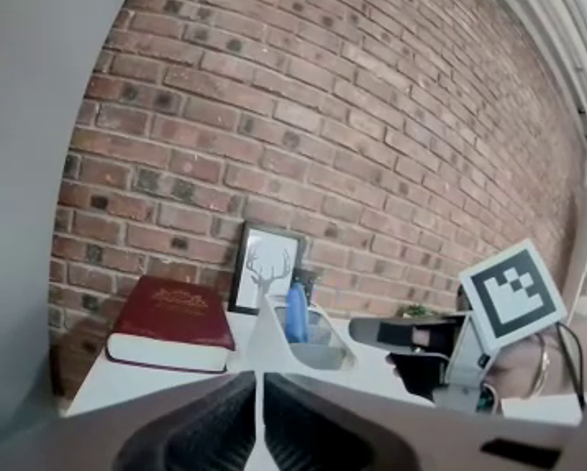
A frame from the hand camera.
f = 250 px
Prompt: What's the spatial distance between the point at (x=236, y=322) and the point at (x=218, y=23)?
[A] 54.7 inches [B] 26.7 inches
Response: [B] 26.7 inches

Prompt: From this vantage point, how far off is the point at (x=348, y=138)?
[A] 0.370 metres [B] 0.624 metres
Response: [B] 0.624 metres

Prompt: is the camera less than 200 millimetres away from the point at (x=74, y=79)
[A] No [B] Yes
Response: [A] No

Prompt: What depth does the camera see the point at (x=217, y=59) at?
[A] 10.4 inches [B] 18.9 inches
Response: [B] 18.9 inches

